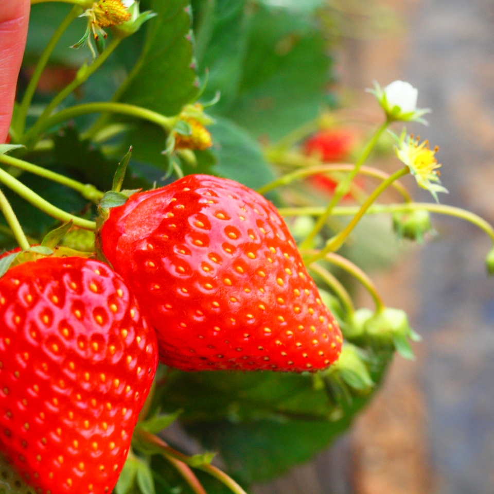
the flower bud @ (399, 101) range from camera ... 176 millimetres
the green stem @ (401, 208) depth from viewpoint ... 196 millimetres
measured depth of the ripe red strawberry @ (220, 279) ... 156 millimetres
